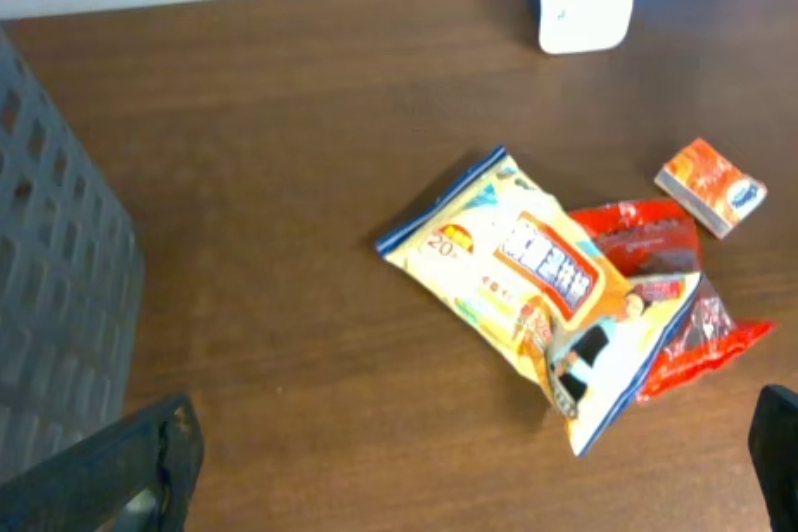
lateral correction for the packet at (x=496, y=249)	Right 1.2 centimeters
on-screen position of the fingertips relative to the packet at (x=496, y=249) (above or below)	Below
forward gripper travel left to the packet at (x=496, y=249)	28.4 centimeters
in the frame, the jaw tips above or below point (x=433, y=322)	Below
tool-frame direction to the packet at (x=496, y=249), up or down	Down
